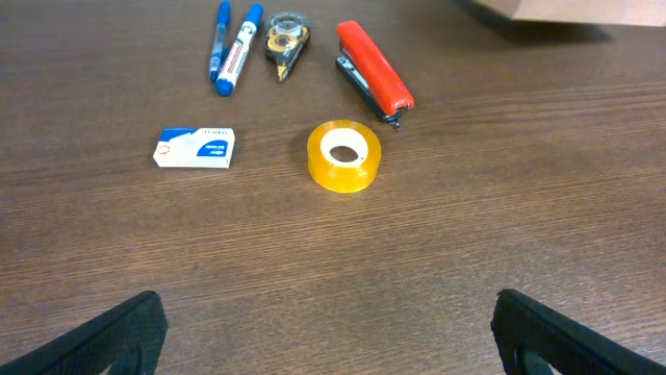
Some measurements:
Operator: Along the gripper's forward direction, how far do the fingertips have left to the marker at (230, 73)?
Robot: 0.236 metres forward.
Operator: How far is the roll at (343, 176) from the end of the gripper fingers?
Robot: The gap is 0.146 metres.
Operator: Whether the marker at (230, 73) is to the gripper's right.
Robot: no
Operator: Up or down from the gripper's aim in the wrist cam: how far to the marker at (230, 73)?
Robot: 0.033 metres up.
